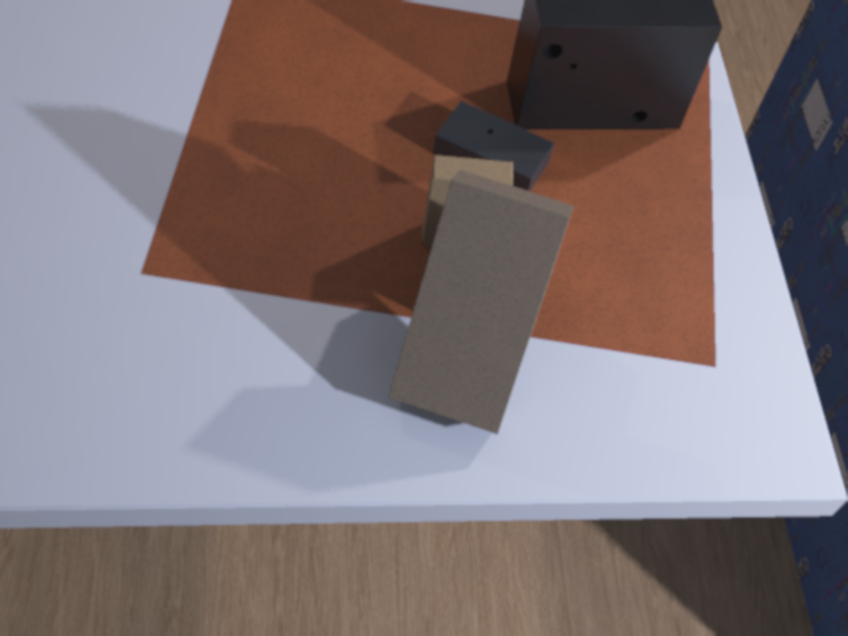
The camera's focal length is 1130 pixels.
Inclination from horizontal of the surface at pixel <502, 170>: 0°
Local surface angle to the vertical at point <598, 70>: 0°
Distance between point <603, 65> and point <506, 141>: 9 centimetres
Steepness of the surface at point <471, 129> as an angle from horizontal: 0°
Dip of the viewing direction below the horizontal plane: 56°
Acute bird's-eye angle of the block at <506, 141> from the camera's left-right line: 28°
